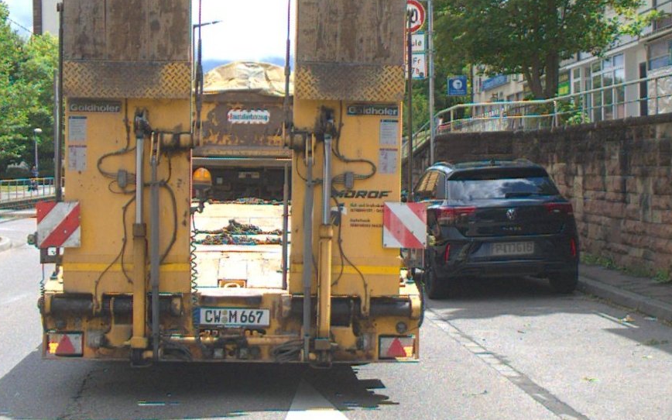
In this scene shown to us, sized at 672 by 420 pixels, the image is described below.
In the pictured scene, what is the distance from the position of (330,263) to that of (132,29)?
193 cm

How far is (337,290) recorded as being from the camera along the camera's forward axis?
823 centimetres

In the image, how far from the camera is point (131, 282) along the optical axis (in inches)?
322

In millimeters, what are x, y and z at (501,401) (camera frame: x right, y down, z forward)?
(1099, 1219, 8488)

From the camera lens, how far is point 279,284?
338 inches

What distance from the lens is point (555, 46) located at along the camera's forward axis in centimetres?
2545

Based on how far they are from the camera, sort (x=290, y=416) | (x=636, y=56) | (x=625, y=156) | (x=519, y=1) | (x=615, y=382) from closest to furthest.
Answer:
(x=290, y=416) → (x=615, y=382) → (x=625, y=156) → (x=519, y=1) → (x=636, y=56)

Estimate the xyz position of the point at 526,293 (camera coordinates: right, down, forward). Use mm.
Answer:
(2295, 953, 15274)

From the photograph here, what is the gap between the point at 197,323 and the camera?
8.39m

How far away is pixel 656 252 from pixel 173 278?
8452mm

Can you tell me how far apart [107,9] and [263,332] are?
94.7 inches

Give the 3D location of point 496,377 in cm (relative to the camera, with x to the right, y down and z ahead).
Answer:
(119, 118, 942)

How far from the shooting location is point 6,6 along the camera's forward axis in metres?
67.8

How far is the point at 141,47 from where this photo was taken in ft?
26.2

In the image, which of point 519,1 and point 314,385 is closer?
point 314,385

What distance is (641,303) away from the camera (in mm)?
13264

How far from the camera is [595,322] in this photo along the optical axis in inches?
484

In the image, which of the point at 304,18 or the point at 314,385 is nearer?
the point at 304,18

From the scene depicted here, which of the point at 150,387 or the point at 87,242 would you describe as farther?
the point at 150,387

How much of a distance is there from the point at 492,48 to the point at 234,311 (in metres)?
17.9

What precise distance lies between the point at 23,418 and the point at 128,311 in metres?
0.99

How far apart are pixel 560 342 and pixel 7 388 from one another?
4.93m

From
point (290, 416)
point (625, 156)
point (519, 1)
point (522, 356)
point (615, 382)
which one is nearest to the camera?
point (290, 416)
